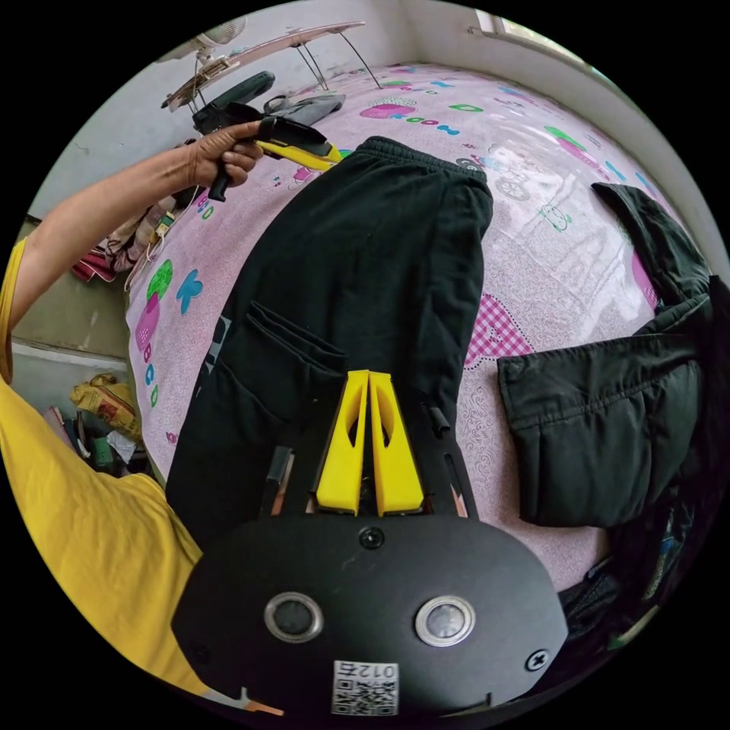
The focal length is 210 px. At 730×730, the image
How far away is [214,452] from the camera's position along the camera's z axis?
213mm

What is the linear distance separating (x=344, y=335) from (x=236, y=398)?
0.14 metres

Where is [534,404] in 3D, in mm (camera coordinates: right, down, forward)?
(148, 29, 153)

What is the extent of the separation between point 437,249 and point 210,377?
11.60 inches

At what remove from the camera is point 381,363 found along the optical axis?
19.5 centimetres

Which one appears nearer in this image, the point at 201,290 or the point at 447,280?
the point at 447,280

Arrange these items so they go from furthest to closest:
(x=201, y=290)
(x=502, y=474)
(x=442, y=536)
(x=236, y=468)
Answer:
(x=201, y=290) → (x=236, y=468) → (x=502, y=474) → (x=442, y=536)

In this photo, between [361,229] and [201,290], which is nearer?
[361,229]

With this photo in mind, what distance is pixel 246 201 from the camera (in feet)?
0.97

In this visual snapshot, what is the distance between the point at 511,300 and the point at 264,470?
1.024ft

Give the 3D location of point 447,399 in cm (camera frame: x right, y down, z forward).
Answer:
(6.8, 2.3, 17.0)

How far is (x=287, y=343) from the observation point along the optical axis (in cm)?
20.3

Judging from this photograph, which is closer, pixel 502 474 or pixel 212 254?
pixel 502 474

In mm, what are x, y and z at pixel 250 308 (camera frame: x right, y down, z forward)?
(-132, -73, 217)

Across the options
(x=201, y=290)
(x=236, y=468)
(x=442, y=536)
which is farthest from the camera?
(x=201, y=290)

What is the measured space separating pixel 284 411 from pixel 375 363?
9.6 cm

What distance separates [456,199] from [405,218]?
0.07 meters

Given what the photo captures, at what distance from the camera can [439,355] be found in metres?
0.17

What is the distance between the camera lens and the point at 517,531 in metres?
0.15

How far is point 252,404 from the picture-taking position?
8.02 inches

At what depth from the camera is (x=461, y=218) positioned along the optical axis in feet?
0.57

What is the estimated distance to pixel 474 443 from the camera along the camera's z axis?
17.3cm
